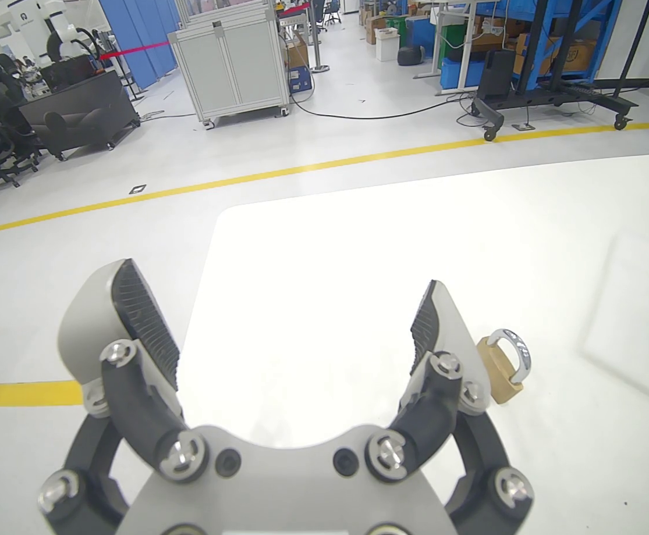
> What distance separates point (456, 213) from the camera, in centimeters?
Roughly 39.6 cm.
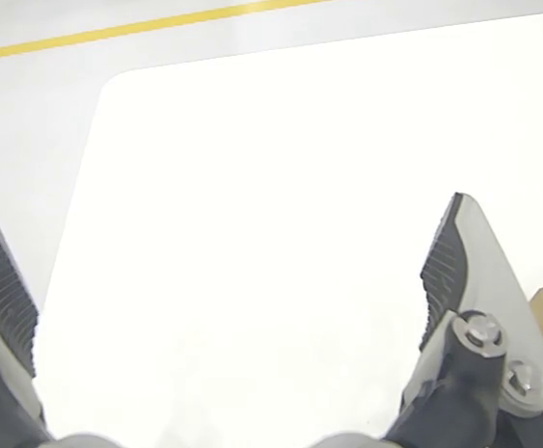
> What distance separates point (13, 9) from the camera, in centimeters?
Roughly 215.4 cm.
